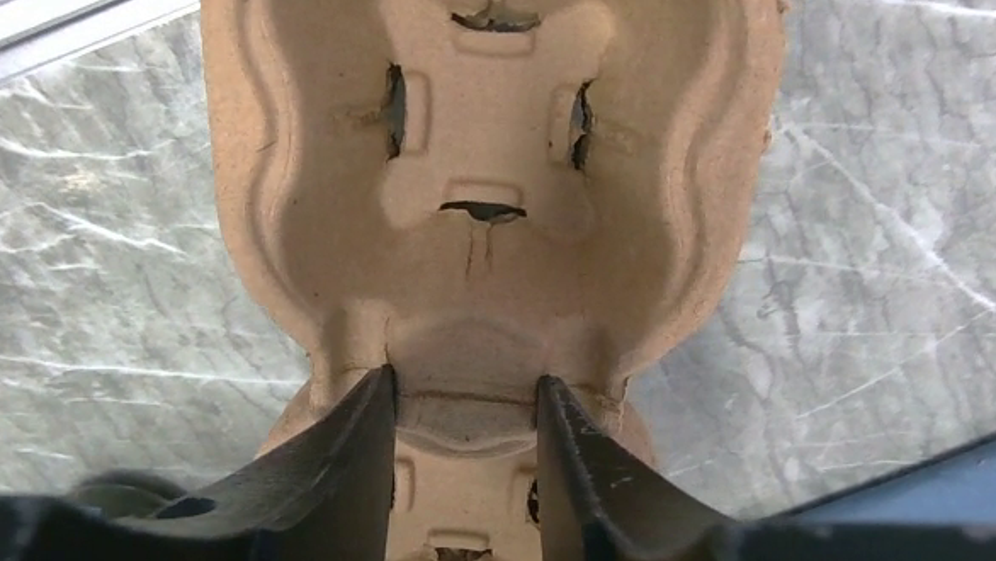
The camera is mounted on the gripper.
[request] Given the gripper's current pointing direction, how far ahead of the fingertips is the brown cup carrier at (490,109)? Answer in a sentence.
[reply] I'd say 2.2 inches.
